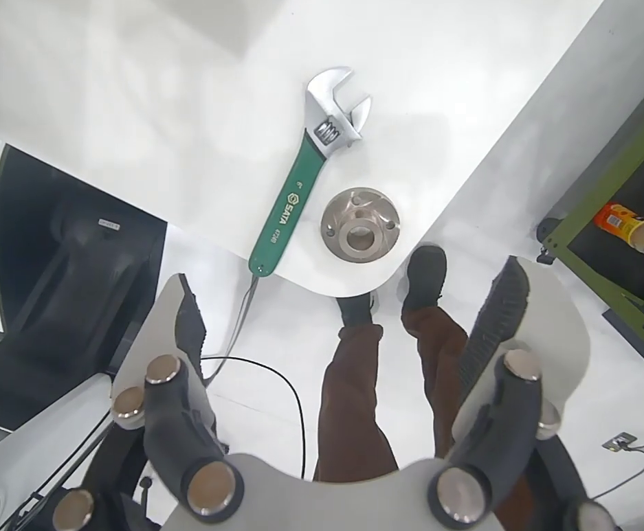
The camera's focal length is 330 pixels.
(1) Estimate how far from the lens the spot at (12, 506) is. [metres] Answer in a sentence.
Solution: The camera sees the spot at (12, 506) at a depth of 0.398 m.
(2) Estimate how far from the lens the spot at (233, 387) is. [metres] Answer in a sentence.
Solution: The camera sees the spot at (233, 387) at a depth of 1.231 m.
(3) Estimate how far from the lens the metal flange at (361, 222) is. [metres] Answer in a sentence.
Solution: The camera sees the metal flange at (361, 222) at a depth of 0.226 m.
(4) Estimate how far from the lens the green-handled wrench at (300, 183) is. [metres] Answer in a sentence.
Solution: The camera sees the green-handled wrench at (300, 183) at a depth of 0.222 m.
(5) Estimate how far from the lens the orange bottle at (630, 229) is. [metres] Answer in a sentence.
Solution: The camera sees the orange bottle at (630, 229) at a depth of 0.603 m.
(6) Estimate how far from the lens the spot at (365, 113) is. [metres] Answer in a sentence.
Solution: The camera sees the spot at (365, 113) at a depth of 0.197 m.
